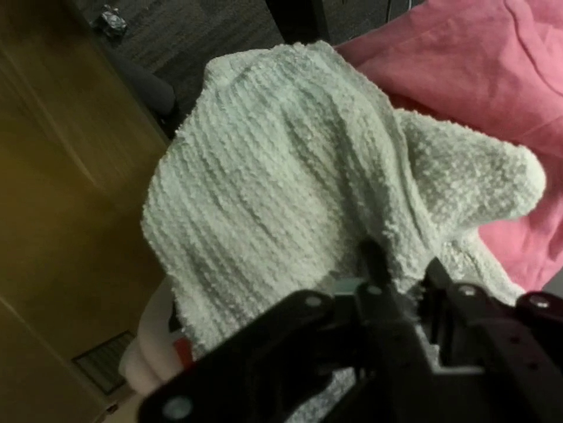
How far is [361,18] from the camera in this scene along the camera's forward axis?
1217 mm

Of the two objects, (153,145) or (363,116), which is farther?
(153,145)

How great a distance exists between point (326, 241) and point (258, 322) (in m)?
0.058

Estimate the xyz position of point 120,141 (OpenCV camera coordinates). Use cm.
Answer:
(-21.2, -9.3, 59.3)

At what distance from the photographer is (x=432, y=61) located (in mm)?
162

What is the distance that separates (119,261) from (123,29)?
1.120 m

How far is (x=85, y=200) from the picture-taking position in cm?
53.9

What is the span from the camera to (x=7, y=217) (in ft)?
1.329

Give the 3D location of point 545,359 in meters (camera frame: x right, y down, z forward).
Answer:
(0.055, 0.031, 0.086)

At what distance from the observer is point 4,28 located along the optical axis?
62.2 cm

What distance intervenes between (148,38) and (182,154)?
134.8 centimetres

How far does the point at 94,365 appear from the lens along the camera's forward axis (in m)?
0.332

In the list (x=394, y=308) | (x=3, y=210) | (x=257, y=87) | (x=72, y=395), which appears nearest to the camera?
(x=394, y=308)

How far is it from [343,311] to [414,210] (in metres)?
0.044

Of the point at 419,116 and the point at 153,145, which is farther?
the point at 153,145

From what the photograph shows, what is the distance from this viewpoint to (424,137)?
0.149m

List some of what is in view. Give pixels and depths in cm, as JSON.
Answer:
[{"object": "white knitted cloth", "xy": [270, 194], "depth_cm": 16.4}]

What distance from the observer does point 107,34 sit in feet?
4.574
